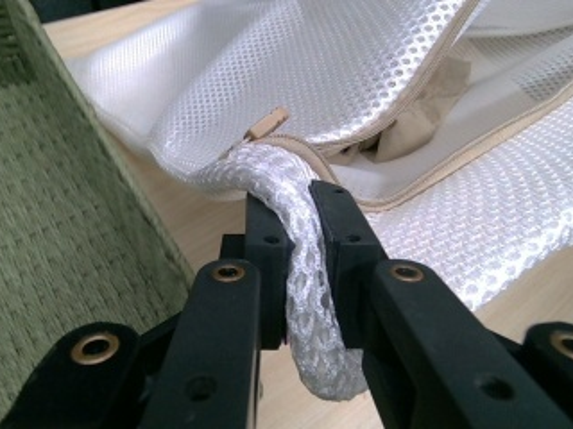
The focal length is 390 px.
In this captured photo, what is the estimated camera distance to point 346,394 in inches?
3.60

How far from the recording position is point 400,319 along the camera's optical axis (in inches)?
2.52

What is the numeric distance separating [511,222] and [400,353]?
0.096 meters

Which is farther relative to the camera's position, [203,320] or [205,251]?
[205,251]

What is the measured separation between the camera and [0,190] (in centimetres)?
30.4

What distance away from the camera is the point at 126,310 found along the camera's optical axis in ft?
0.933

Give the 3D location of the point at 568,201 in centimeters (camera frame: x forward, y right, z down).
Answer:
(14.0, 9.8, -0.5)

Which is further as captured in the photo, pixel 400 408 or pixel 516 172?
pixel 516 172

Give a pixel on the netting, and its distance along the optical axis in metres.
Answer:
(307, 269), 0.090 metres

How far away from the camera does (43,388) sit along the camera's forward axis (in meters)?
0.050

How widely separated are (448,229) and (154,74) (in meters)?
0.333

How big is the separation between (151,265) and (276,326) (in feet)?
0.676

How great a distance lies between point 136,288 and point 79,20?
305 millimetres

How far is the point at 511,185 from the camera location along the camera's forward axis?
15.6 centimetres

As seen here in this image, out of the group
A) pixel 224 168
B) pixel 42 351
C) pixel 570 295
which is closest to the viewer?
pixel 224 168

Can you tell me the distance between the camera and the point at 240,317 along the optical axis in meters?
0.063

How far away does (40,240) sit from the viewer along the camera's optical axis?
0.294 metres

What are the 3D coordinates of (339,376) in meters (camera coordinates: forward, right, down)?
(0.089, 0.012, 0.037)
